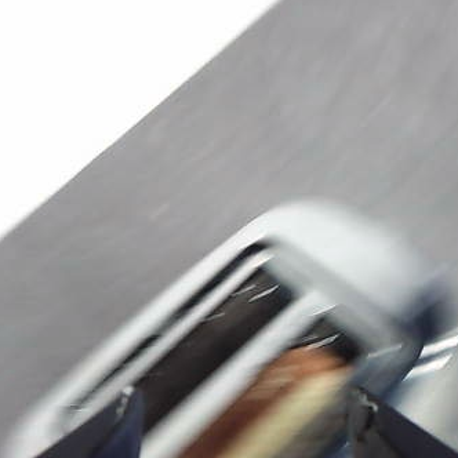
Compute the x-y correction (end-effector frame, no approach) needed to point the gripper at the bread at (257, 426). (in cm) right: 0.5 / down: 8.1
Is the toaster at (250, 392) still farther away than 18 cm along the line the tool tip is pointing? No
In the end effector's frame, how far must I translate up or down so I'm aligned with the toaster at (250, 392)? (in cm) down: 7.0
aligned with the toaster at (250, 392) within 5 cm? No
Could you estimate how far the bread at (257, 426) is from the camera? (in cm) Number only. 26.9
